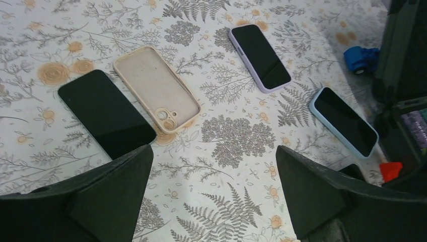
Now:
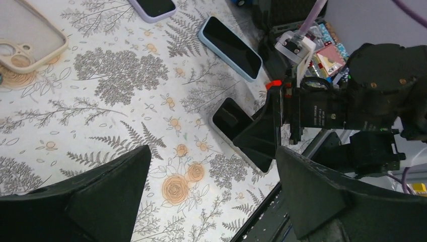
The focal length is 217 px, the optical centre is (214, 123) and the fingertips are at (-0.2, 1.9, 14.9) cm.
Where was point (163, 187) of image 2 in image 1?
out of view
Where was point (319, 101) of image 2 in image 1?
out of view
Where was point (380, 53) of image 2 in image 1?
out of view
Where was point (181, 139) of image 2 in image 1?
[277, 210]
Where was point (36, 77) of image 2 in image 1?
[175, 137]
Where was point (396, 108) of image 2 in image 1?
out of view
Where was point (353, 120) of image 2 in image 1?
out of view
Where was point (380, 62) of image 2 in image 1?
out of view
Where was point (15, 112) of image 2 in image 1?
[158, 163]
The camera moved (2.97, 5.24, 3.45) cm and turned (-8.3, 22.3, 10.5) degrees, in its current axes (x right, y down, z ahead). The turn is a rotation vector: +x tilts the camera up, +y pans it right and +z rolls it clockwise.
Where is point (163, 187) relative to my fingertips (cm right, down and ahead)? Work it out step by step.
Same point in image 1: out of view, so can't triangulate
Depth ≈ 29.5 cm
Right of the camera = (x − centre x) × depth / focal length = (163 − 214) × 29.5 / 217 = -6.9 cm
Down from the camera = (y − centre y) × depth / focal length = (187 − 123) × 29.5 / 217 = 8.7 cm
From the fingertips = (right, down, depth) − fingertips = (-6.9, 8.7, 29.5) − (-0.2, 1.9, 14.9) = (-6.7, 6.8, 14.6) cm
Between the fingers? no
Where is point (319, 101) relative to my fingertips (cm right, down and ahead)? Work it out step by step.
Same point in image 1: out of view, so can't triangulate
Depth ≈ 28.7 cm
Right of the camera = (x − centre x) × depth / focal length = (319 − 214) × 28.7 / 217 = 13.9 cm
Down from the camera = (y − centre y) × depth / focal length = (101 − 123) × 28.7 / 217 = -2.9 cm
From the fingertips = (right, down, depth) − fingertips = (13.9, -2.9, 28.7) − (-0.2, 1.9, 14.9) = (14.1, -4.8, 13.8) cm
Between the fingers? no
